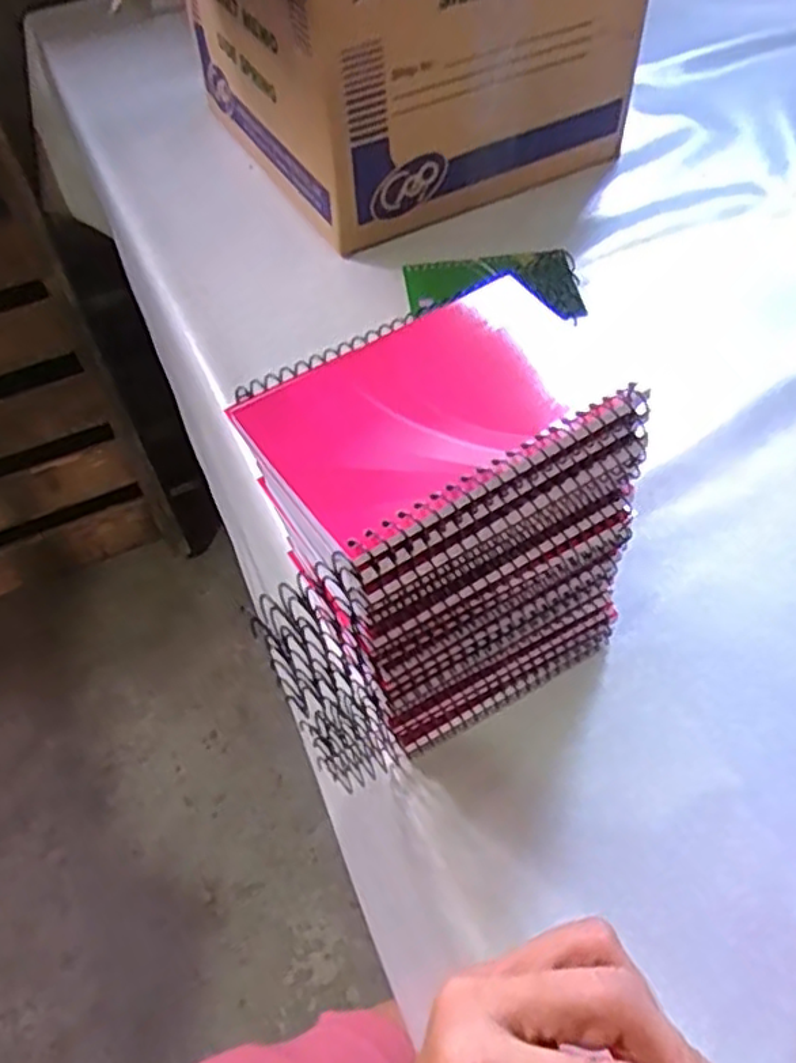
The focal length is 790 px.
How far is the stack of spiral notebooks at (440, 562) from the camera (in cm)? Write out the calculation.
Opposite edges: (255, 612), (648, 441)
Actual span ~ 19.3 cm
Span in the image = sqrt((648 - 255)**2 + (612 - 441)**2) = 429 px
Depth = focal length * actual span / span in the image = 790 * 19.3 / 429 = 35.5 cm
